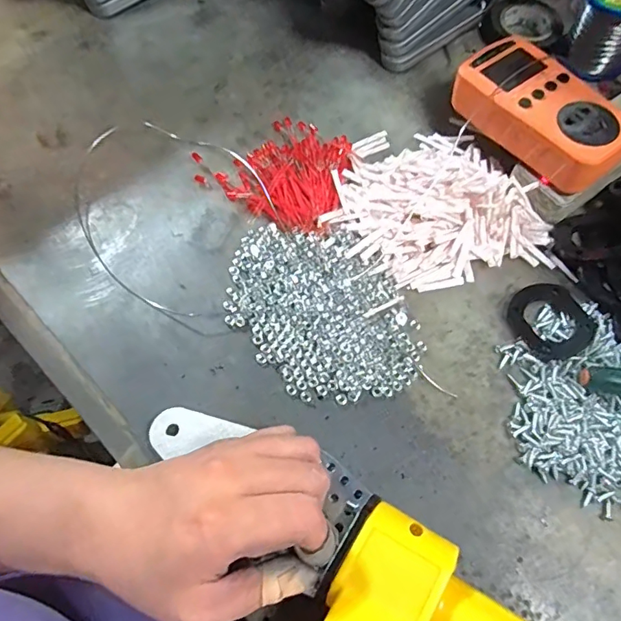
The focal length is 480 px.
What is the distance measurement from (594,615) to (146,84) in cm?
51.7

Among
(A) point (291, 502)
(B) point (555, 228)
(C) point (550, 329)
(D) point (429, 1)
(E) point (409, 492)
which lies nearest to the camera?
(A) point (291, 502)

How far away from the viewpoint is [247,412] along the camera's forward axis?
31.3 centimetres

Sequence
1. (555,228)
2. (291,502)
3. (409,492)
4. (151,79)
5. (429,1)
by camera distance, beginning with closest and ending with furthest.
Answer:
1. (291,502)
2. (409,492)
3. (555,228)
4. (429,1)
5. (151,79)

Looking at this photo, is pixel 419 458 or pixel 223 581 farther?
pixel 419 458

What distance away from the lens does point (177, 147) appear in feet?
1.335

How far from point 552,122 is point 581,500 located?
25.0 cm

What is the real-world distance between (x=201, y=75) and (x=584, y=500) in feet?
1.474

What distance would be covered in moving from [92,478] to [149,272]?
15.6 cm

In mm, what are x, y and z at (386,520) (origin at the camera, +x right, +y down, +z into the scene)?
(39, 107, 235)

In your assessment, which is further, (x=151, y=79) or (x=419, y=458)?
(x=151, y=79)

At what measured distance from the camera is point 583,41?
425 millimetres

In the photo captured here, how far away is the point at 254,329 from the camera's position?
33.6 centimetres

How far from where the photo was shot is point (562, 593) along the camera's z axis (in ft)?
0.839

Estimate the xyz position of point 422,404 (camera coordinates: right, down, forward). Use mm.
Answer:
(74, 63, 308)

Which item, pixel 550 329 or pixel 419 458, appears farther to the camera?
pixel 550 329

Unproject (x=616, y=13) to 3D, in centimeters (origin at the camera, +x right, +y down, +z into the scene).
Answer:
(24.8, -23.9, 38.3)

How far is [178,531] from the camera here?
20.8 cm

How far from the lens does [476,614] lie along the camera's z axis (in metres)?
0.215

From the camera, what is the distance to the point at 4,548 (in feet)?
0.790

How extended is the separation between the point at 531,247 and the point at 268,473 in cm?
25.2

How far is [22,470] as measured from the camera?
266 millimetres

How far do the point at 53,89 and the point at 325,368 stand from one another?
348mm
